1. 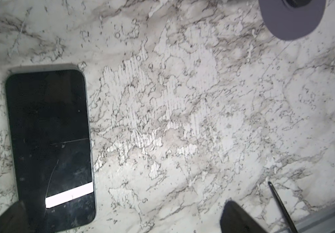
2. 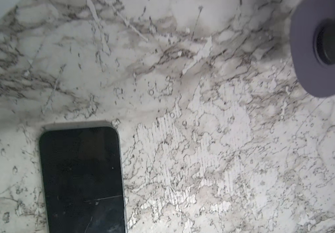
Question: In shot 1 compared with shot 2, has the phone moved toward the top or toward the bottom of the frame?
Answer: toward the top

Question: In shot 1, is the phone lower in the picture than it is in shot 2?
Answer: no

